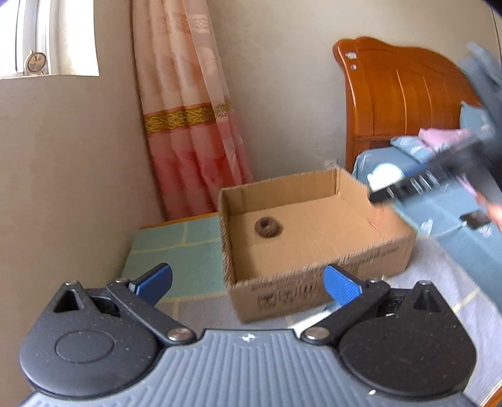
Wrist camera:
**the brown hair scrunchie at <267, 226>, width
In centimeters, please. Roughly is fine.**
4

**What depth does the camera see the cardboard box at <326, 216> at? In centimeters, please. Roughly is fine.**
42

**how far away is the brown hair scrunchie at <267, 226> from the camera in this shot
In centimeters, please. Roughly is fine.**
39

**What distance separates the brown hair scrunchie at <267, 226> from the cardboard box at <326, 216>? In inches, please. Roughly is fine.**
5

